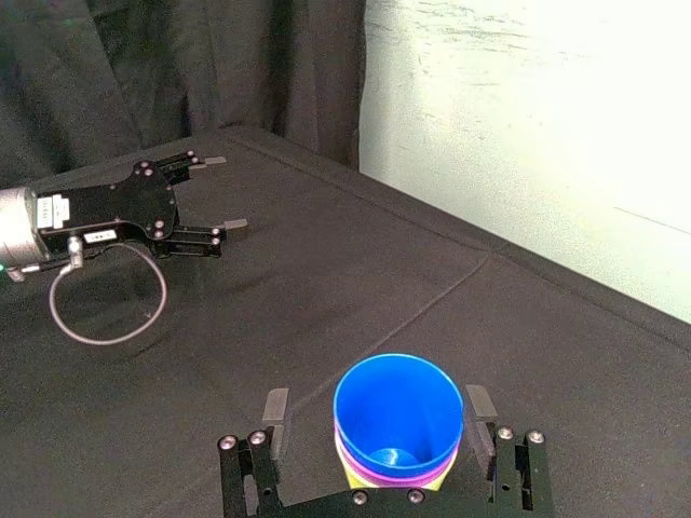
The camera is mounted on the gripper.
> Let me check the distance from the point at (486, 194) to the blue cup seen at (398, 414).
Around 64.0 centimeters
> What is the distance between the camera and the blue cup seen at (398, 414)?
Around 26.5 centimeters
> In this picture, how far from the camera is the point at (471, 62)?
Around 72.1 centimeters
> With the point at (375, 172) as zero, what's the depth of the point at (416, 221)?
Around -50.8 centimeters
